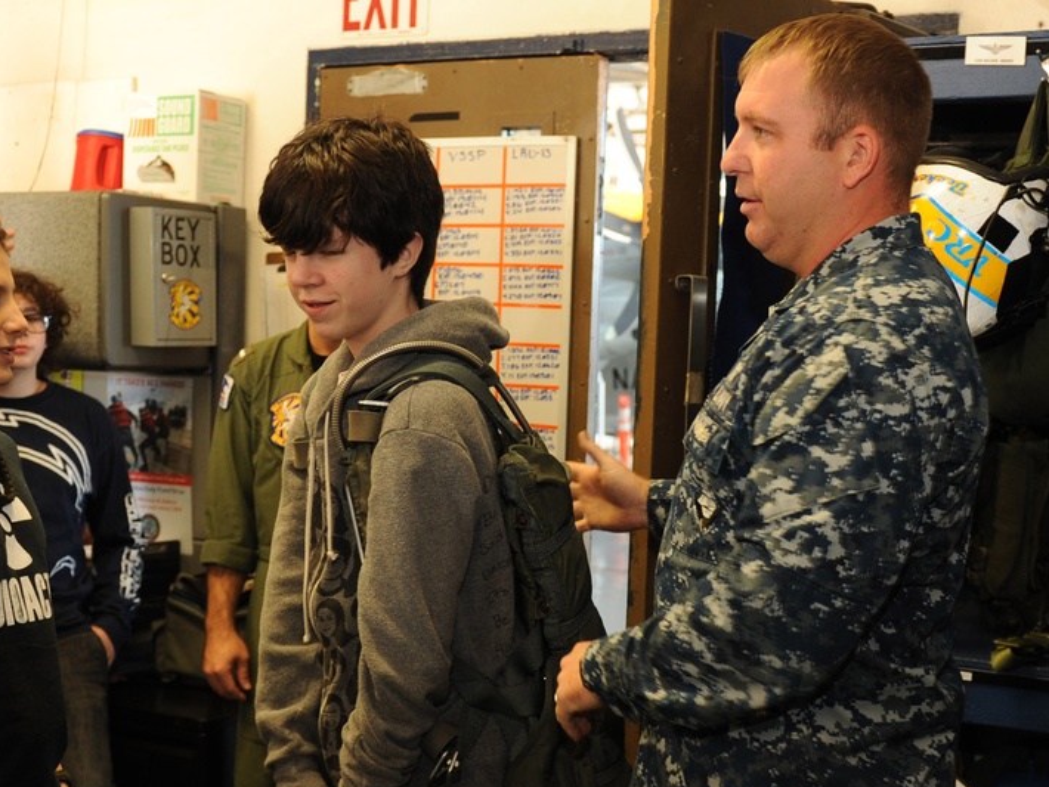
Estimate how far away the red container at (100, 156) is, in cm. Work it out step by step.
Endpoints: (97, 129), (97, 191)
Real size ≈ 16.2 cm
Apparent size = 191 - 129 = 62 px
Focal length ≈ 1370 px
Distance = focal length · real size / apparent size = 1370 · 16.2 / 62 = 358.0 cm
